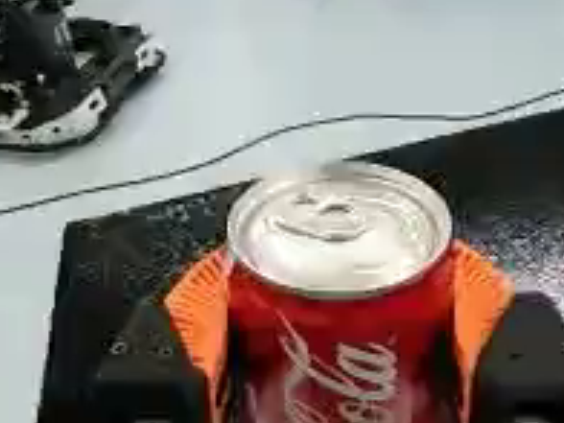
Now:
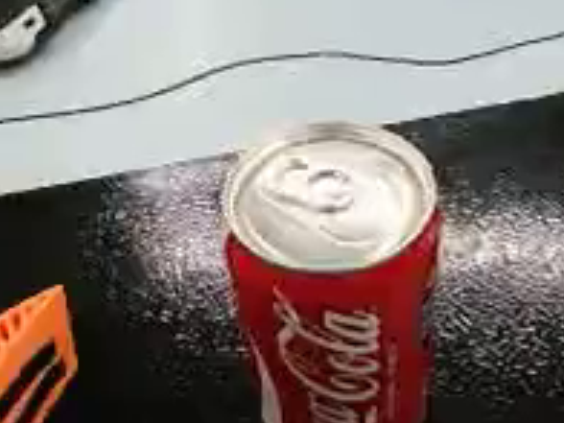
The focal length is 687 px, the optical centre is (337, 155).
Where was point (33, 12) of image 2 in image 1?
[96, 95]
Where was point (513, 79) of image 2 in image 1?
hidden
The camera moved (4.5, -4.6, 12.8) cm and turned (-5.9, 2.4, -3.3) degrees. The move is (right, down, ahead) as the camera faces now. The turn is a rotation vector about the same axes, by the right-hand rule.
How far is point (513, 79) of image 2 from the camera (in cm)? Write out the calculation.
Match in image 1: hidden, so can't triangulate
Estimated depth ~ 176.7 cm
